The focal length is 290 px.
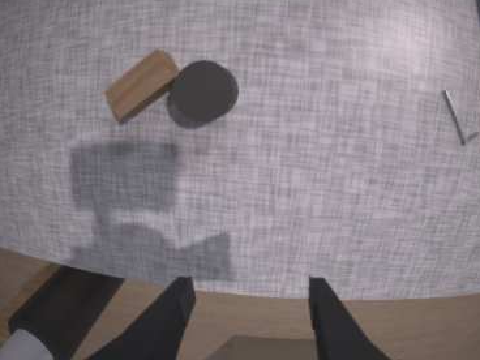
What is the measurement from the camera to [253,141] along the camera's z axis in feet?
0.558

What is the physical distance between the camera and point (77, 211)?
0.199 metres

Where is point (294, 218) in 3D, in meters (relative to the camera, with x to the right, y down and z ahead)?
(0.034, 0.025, 0.181)

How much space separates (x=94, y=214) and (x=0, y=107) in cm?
13.0

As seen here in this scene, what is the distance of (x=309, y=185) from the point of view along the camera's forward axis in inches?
6.85

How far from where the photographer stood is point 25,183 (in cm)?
19.9

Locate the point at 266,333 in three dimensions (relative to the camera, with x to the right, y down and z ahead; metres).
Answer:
(0.120, 0.757, 1.288)

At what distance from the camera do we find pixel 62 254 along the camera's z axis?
0.214 meters

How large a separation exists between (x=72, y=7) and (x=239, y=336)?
1.462 meters

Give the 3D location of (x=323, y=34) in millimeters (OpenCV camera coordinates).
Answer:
(46, -85, 147)

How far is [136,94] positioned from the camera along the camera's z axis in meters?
0.149

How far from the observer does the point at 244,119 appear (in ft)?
0.548

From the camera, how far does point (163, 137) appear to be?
175 mm

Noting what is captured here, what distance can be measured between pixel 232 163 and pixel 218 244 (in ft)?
0.187

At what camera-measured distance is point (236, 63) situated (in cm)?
15.8
